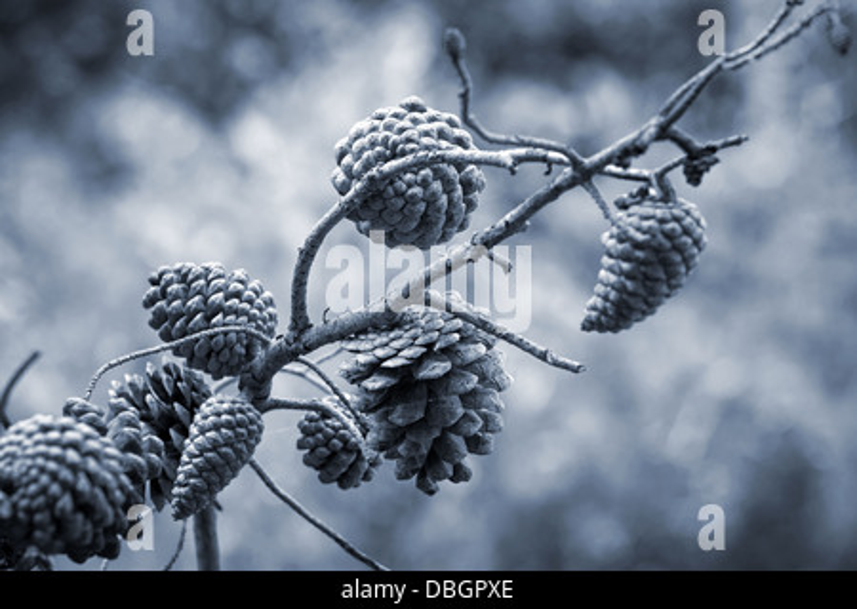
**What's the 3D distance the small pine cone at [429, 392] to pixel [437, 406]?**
0.7 centimetres.

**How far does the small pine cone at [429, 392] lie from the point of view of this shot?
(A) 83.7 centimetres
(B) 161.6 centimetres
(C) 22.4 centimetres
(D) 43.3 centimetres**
(D)

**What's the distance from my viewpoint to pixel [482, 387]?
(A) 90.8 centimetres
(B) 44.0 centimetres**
(B)

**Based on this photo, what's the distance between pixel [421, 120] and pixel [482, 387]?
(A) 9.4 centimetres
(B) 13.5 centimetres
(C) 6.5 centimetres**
(A)

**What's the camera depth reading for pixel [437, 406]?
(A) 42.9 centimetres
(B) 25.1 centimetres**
(A)

